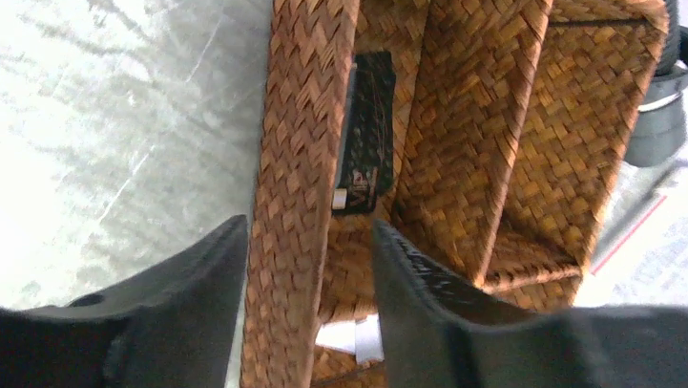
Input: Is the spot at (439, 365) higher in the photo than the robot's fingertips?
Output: No.
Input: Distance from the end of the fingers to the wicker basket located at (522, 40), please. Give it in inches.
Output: Around 4.9 inches, I'd say.
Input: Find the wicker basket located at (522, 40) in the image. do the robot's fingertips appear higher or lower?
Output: The robot's fingertips are lower in the image.
